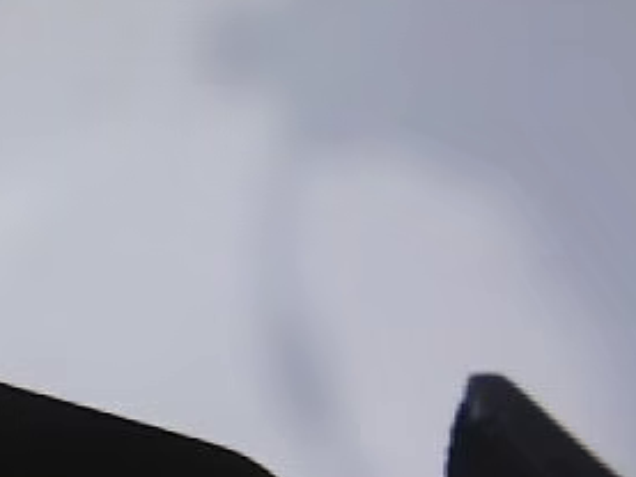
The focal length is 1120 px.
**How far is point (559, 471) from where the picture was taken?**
around 3.9 in

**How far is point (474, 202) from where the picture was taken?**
around 13.8 in

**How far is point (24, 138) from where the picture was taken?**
around 14.5 in

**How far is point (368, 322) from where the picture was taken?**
around 14.0 in

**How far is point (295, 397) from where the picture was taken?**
around 14.1 in

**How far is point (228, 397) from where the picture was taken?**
around 14.2 in

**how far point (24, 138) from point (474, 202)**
around 5.8 in

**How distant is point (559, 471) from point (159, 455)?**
around 24.3 in

